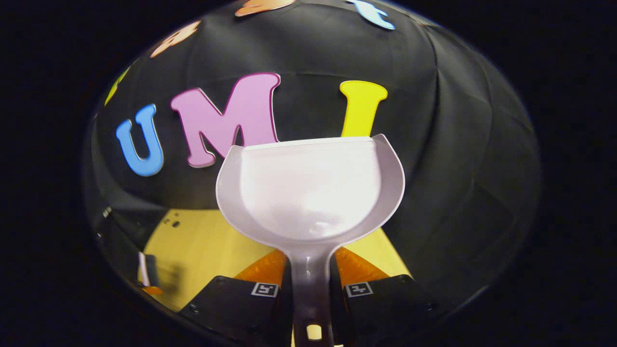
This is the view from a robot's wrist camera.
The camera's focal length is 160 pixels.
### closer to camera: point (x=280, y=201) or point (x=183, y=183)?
Point (x=280, y=201).

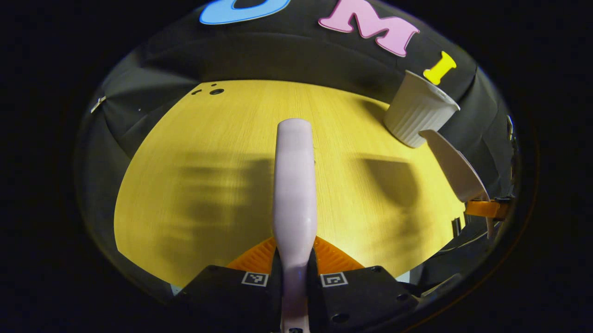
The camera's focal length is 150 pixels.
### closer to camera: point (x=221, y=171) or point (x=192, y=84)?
Point (x=221, y=171).

